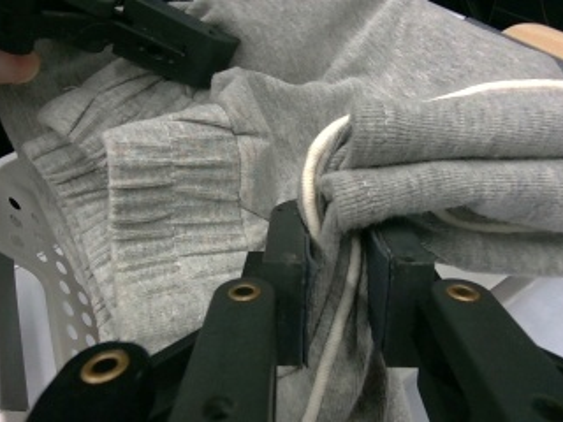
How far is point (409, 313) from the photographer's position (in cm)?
7.0

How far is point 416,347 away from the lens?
2.88 inches

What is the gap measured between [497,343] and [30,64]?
14.2 centimetres

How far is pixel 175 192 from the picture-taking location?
4.55 inches

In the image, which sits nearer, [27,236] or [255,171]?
[255,171]

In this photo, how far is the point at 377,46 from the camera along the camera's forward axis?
0.145 meters

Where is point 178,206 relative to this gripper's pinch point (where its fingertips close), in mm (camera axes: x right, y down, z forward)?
(-45, -8, 5)

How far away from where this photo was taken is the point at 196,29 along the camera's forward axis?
13.1cm

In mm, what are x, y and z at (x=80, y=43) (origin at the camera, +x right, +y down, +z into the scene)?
(-62, -52, 120)

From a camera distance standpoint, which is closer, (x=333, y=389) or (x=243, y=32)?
(x=333, y=389)

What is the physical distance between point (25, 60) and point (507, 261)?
0.147m

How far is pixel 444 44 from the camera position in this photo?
0.470 feet

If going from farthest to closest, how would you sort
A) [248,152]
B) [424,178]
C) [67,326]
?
[67,326]
[248,152]
[424,178]

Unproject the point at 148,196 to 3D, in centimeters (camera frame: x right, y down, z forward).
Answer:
(-3.8, -0.4, 11.1)

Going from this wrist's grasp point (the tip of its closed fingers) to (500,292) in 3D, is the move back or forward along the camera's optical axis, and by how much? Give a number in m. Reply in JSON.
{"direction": "forward", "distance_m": 0.088}

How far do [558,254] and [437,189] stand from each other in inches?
1.67

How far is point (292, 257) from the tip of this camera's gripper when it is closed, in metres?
0.044

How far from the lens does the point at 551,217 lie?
0.277 feet

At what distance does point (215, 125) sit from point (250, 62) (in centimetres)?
3.3

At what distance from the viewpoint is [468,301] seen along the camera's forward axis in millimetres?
61

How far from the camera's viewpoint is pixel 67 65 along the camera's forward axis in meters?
0.134

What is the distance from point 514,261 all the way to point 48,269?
219mm

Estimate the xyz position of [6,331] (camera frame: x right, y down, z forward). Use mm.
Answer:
(-108, 48, 156)

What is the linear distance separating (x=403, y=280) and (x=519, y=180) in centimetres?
3.8

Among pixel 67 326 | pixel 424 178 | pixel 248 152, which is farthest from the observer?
pixel 67 326

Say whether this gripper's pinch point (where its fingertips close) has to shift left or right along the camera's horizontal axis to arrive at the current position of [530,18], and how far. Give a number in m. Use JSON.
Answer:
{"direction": "right", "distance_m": 0.859}

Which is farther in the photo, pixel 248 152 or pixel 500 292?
pixel 500 292
